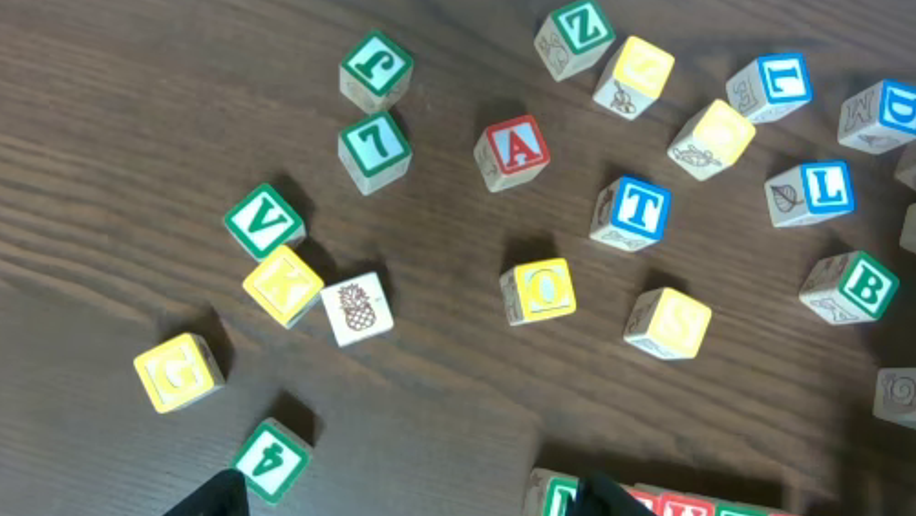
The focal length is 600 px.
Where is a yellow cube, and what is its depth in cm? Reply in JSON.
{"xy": [284, 286], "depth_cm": 30.0}
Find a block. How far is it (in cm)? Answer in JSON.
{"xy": [178, 370], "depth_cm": 28.9}
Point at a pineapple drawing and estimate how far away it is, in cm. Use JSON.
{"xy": [353, 297], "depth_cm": 30.2}
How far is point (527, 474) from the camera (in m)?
0.329
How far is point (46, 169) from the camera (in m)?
0.324
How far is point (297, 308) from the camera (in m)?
0.299
